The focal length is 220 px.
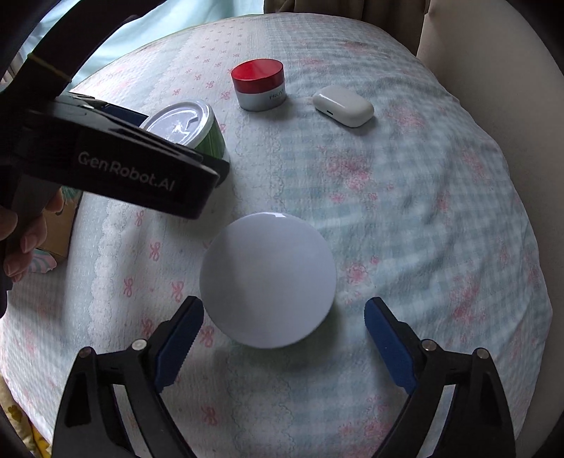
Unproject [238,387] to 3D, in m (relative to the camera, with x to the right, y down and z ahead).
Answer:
(-0.028, 0.093, 0.112)

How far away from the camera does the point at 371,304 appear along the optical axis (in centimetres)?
10.5

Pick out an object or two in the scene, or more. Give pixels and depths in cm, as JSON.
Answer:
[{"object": "bed", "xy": [423, 229], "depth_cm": 14.0}, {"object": "round white-lidded jar", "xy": [267, 282], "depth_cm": 10.1}]

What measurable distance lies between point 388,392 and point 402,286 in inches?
2.85

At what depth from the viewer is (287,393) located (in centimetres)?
10.9

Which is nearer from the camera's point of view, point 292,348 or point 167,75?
point 292,348

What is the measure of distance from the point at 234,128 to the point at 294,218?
13.1 centimetres

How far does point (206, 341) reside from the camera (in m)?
0.12

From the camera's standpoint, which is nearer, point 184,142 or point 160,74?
point 184,142

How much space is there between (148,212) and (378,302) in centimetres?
18.6

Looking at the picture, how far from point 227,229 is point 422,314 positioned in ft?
0.45

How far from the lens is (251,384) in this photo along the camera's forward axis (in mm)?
113

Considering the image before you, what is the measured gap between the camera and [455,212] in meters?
0.14

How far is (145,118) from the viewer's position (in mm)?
131

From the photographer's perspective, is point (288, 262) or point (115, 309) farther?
point (115, 309)

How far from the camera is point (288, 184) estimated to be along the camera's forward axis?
0.16m

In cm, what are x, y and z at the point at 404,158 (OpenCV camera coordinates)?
(10.8, -7.4, 16.1)

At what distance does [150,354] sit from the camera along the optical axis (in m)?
0.06
